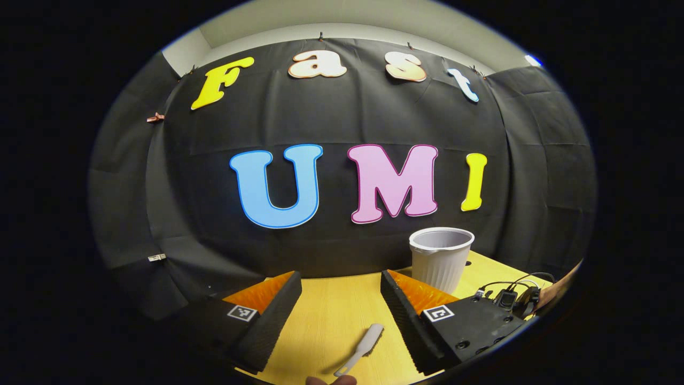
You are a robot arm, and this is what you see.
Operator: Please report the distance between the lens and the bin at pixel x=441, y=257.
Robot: 0.393 meters
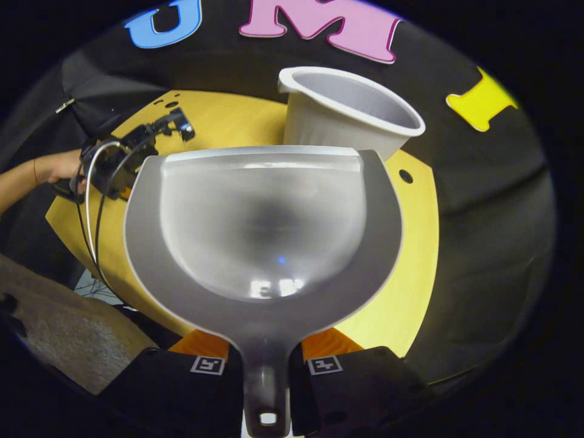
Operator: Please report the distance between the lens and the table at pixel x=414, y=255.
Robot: 0.289 meters
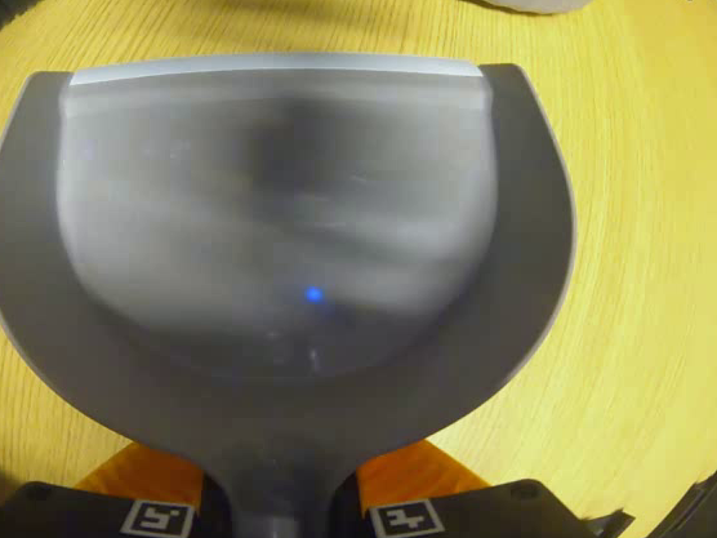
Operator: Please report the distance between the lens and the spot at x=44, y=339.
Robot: 0.100 meters
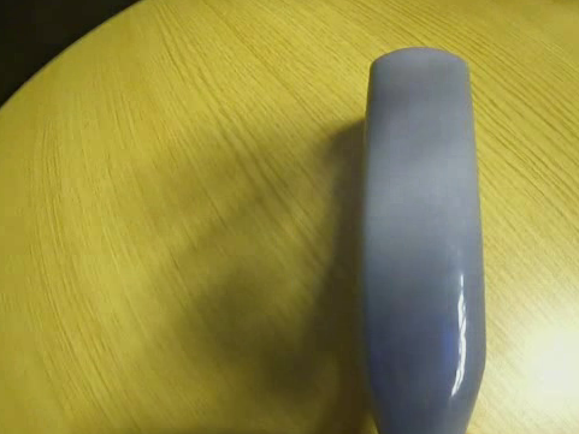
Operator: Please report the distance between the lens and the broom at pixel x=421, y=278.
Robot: 0.077 meters
